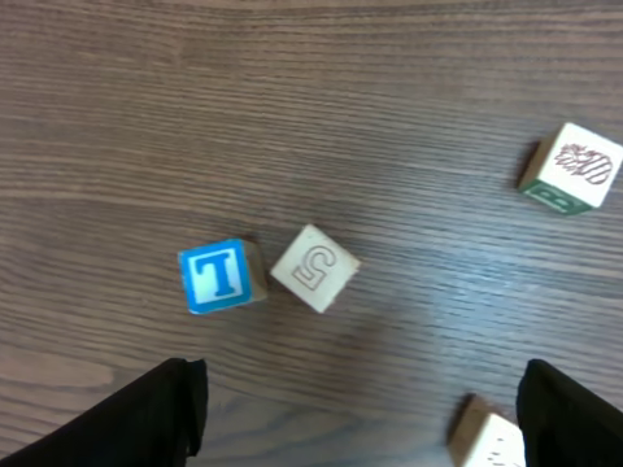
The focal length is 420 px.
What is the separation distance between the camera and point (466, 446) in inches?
7.37

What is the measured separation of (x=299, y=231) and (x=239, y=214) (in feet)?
0.11

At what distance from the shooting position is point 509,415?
0.20 meters

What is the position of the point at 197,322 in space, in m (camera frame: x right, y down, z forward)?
(-0.060, 0.048, 0.232)

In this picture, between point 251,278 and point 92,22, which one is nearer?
point 251,278

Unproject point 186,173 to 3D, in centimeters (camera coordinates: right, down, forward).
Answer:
(-6.8, -3.3, 23.8)

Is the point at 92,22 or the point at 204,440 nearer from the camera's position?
the point at 204,440

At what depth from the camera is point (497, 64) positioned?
0.22 metres

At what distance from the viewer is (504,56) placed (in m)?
0.22

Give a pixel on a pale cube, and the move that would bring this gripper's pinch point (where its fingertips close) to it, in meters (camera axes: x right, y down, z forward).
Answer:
(489, 439), offset (0.073, 0.058, 0.086)

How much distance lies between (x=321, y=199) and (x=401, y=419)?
12.1 centimetres

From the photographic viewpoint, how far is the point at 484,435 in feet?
0.60

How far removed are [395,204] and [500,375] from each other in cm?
10.2

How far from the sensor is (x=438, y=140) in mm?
220

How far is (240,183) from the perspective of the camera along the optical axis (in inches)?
9.18

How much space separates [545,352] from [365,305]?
9.4 cm

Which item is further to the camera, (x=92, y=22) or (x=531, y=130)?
(x=92, y=22)

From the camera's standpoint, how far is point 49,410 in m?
0.24
